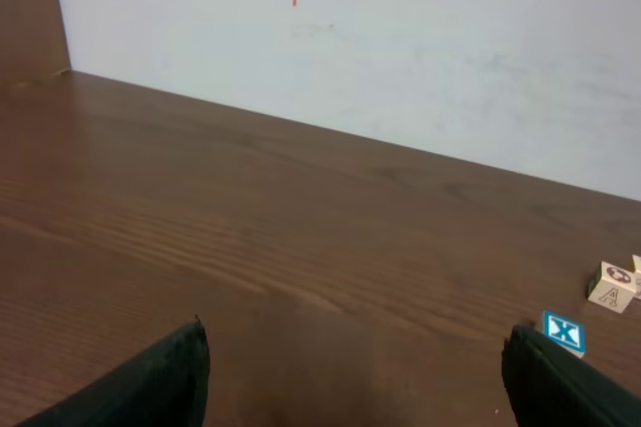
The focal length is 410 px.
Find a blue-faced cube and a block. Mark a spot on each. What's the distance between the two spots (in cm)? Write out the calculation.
Blue-faced cube: at (564, 331), depth ~ 30.2 cm
Block: at (612, 286), depth ~ 36.7 cm
Gap in the image plane ~ 7.9 cm
Depth gap = 36.7 - 30.2 = 6.5 cm
Straight-line distance = sqrt(gap in the image plane**2 + depth gap**2) = sqrt(7.9**2 + 6.5**2) = 10.2 cm
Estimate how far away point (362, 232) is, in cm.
42.0
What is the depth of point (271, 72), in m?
0.601
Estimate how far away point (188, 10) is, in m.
0.580
